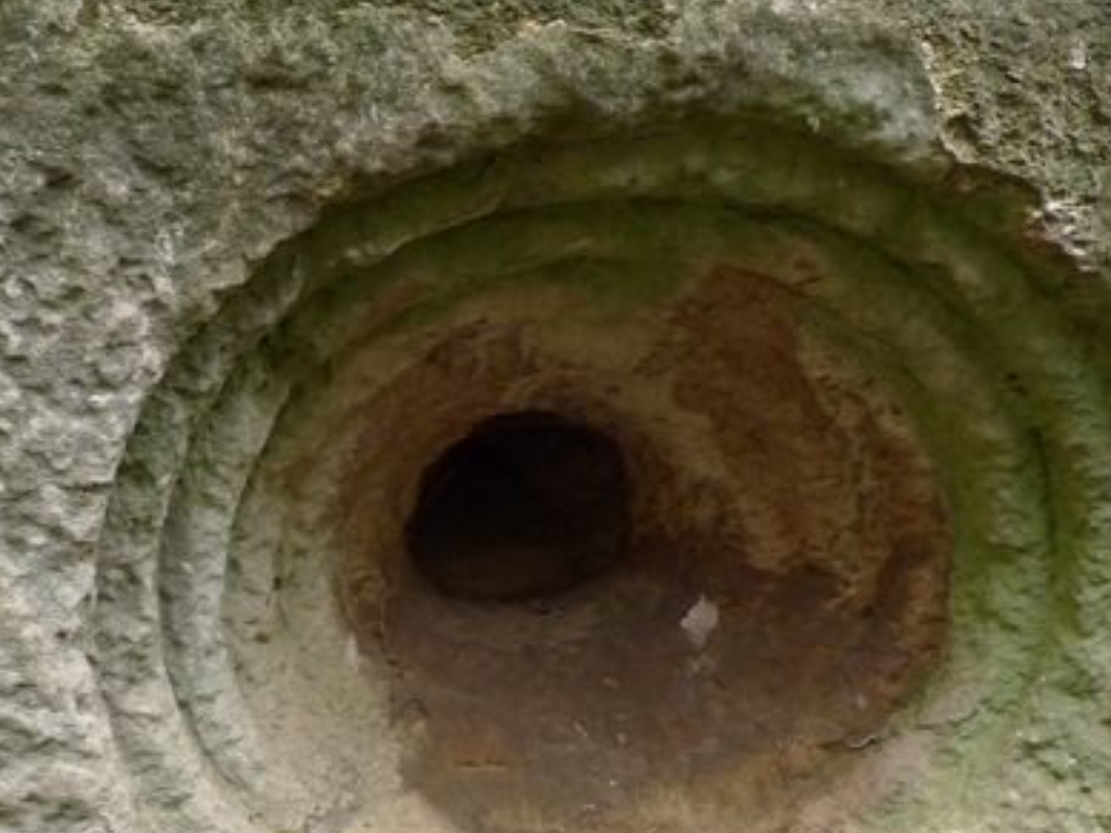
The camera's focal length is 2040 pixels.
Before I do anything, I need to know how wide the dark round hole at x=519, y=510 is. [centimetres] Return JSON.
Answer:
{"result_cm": 6.5}
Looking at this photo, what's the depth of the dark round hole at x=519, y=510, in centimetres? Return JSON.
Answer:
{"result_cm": 71.2}
